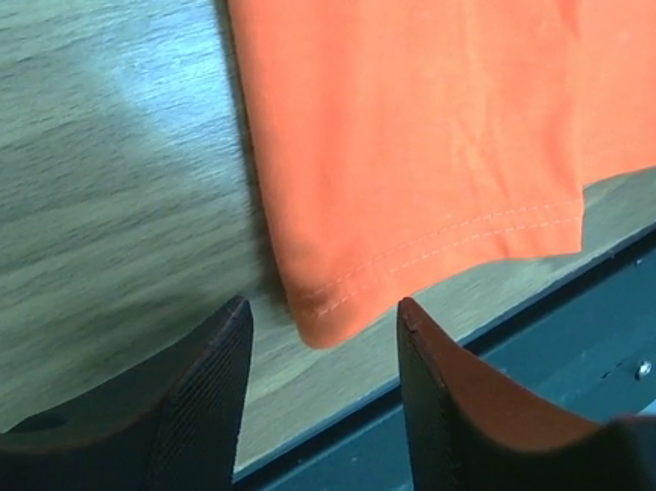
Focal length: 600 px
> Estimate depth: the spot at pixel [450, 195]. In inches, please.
Approx. 7.0 in.
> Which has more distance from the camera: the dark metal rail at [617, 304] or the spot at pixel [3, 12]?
The dark metal rail at [617, 304].
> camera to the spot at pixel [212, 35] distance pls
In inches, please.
Approx. 5.0 in.
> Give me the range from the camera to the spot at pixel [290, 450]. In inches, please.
Approx. 8.1 in.
